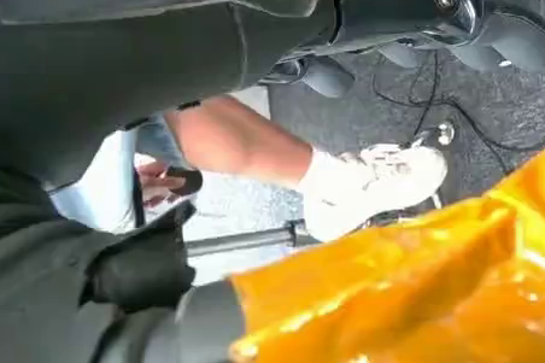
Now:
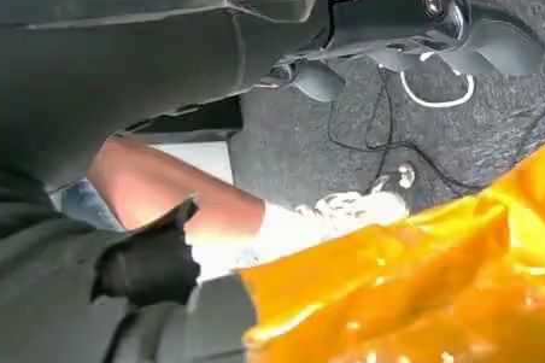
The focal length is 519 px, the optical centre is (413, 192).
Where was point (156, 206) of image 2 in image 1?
[216, 142]
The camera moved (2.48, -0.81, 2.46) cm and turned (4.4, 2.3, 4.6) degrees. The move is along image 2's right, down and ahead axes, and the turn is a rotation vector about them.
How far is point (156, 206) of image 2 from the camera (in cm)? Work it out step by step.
In image 1: (216, 142)
Lens distortion: small
With the camera's turn undone = (216, 142) rotated by (-4.4, -2.3, -4.6) degrees = (191, 198)
Disparity in x = 191 − 156 = 35 px
Pixels from centre = 191 − 413 = -222 px
Depth = (focal length × move right − pixels from centre × move ahead) ÷ disparity = (519 × 2.48 − (-222) × 2.46) ÷ 35 = (1287.12 − (-546.12)) ÷ 35 = 1833.24 ÷ 35 = 52.4 cm
